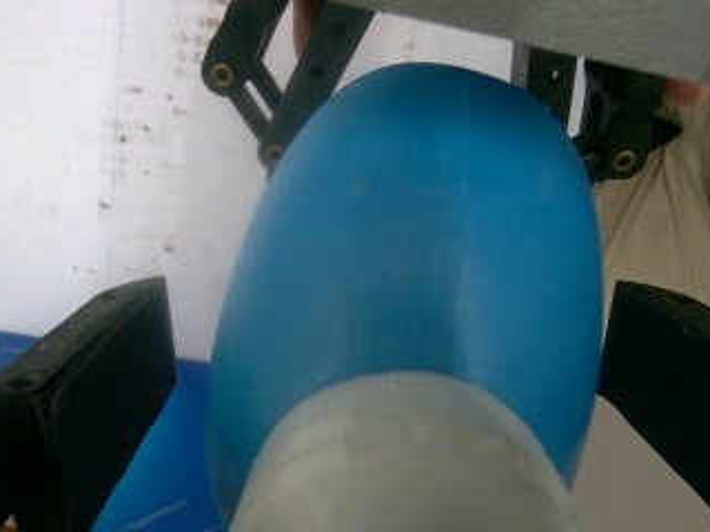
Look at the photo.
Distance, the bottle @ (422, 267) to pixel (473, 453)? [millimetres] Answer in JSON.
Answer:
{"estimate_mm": 27}
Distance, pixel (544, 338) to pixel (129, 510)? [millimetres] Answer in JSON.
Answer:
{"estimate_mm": 219}
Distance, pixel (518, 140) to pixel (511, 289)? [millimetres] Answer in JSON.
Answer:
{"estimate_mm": 25}
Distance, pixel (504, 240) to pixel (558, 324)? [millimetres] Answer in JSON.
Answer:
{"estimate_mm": 16}
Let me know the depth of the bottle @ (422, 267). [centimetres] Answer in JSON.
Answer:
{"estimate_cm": 7.0}
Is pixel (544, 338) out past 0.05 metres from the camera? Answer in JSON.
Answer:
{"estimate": true}
